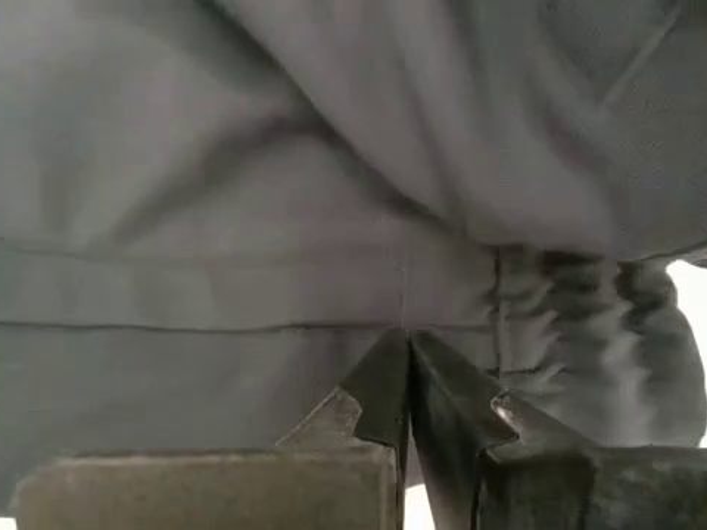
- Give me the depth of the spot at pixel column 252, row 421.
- 11.9 centimetres
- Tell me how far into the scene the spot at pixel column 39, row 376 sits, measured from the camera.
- 11.4 centimetres
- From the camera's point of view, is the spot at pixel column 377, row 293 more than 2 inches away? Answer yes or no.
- yes
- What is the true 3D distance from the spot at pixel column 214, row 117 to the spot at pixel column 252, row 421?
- 7.6 centimetres
